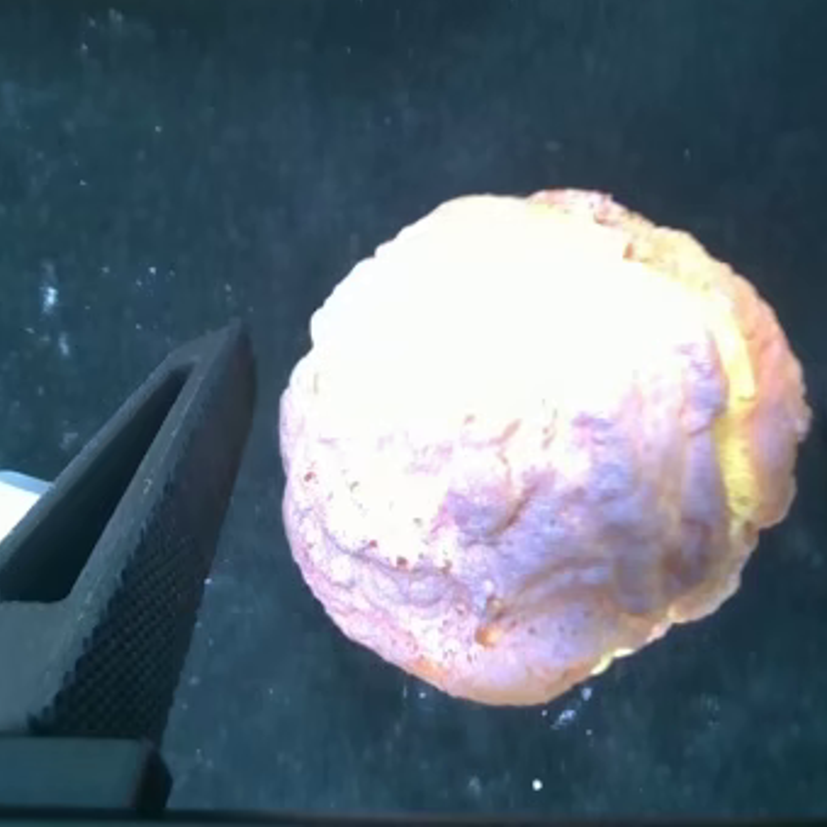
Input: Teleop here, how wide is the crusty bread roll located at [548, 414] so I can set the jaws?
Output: The crusty bread roll located at [548, 414]: about 7.2 cm.
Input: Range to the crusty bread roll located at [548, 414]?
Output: Around 8.7 cm.
